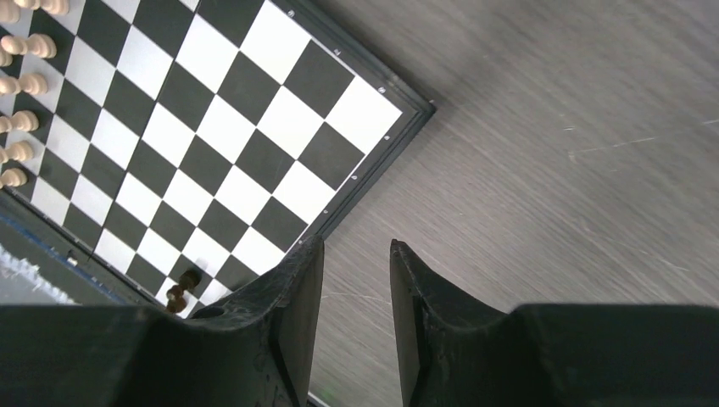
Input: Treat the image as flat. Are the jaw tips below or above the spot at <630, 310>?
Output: above
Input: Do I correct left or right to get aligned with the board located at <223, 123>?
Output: left
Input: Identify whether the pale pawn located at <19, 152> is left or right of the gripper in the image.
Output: left
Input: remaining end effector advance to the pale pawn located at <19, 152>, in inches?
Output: roughly 6.0 in
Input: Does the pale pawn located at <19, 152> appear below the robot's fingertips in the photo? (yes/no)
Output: no
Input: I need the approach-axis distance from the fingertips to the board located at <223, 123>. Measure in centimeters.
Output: roughly 12.6 cm
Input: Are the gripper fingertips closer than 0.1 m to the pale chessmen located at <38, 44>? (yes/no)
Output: no
